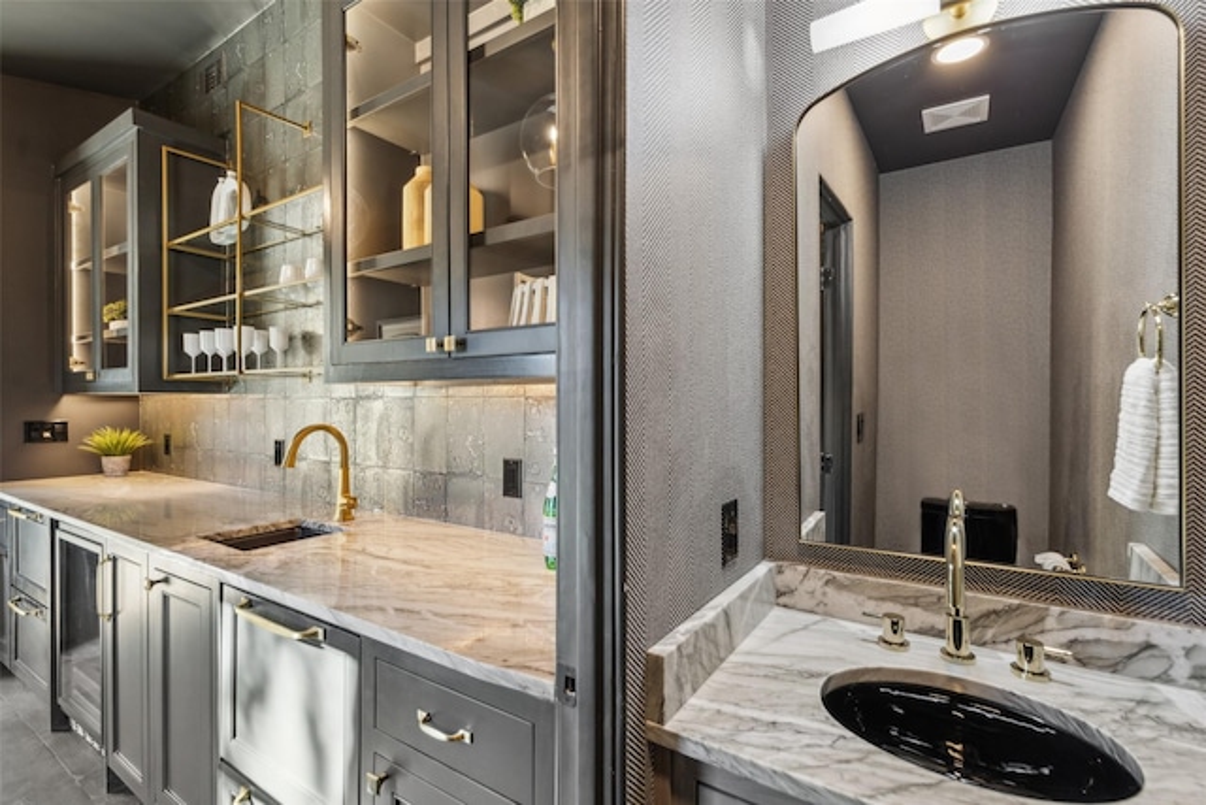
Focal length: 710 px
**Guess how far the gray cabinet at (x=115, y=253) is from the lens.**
10ft

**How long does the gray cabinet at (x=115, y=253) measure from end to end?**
4ft

